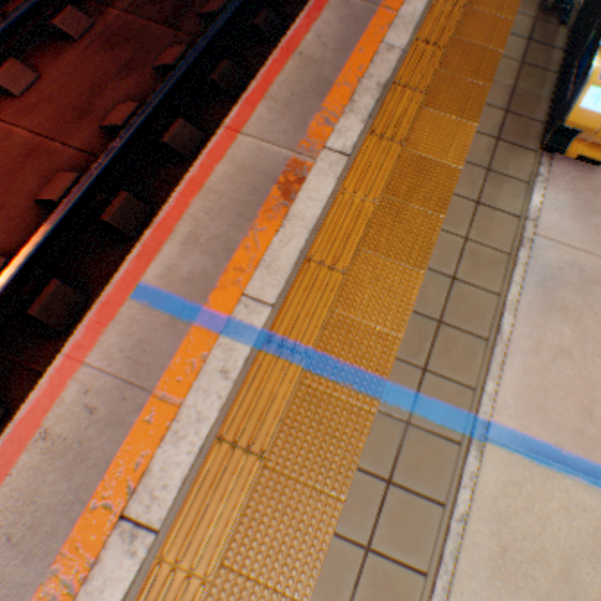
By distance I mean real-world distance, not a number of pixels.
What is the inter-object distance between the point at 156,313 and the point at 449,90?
299cm

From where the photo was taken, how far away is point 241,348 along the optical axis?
375 centimetres

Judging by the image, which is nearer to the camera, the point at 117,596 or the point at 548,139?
the point at 117,596

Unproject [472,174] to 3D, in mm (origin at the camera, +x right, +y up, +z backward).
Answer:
(1357, 992, -4287)

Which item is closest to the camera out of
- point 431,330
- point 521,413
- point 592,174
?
point 521,413

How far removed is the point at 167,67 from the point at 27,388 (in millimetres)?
3592

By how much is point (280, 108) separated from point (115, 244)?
2043 millimetres

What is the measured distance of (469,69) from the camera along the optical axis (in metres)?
4.76

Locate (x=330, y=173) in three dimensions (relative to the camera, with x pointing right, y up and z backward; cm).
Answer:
(24, 99, -430)

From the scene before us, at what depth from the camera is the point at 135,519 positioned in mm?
3385

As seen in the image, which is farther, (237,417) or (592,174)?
(592,174)

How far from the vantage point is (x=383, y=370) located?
12.1ft

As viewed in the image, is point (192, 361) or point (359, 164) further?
point (359, 164)

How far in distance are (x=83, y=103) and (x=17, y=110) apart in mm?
658

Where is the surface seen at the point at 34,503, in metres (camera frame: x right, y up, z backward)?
(-1.37, -1.02, -3.44)

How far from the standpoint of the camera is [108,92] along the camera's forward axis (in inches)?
246

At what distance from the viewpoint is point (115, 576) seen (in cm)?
329

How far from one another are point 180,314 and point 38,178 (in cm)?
292

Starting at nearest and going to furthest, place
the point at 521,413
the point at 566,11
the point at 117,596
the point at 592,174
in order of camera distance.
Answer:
the point at 117,596, the point at 521,413, the point at 592,174, the point at 566,11

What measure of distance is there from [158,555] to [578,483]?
231cm

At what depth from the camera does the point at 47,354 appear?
5.07m

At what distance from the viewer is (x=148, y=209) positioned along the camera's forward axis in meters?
5.58

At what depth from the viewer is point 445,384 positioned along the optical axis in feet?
11.9
